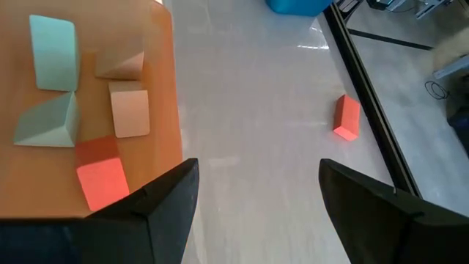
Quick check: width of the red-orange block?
36 mm
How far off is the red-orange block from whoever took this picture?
322 mm
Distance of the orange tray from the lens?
213 mm
